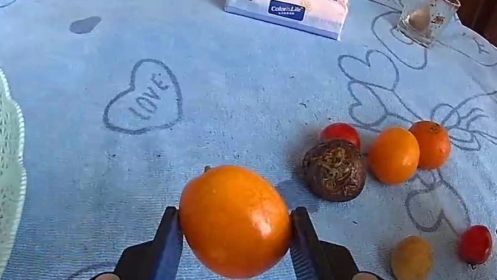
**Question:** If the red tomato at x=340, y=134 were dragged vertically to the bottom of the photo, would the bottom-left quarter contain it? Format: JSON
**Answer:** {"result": "no"}

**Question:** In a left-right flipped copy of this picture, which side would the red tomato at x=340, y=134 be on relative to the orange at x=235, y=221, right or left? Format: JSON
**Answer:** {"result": "left"}

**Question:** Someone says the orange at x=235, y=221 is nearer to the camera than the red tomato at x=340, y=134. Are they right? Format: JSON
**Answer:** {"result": "yes"}

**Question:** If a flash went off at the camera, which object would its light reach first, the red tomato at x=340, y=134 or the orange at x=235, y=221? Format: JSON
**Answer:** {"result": "the orange"}

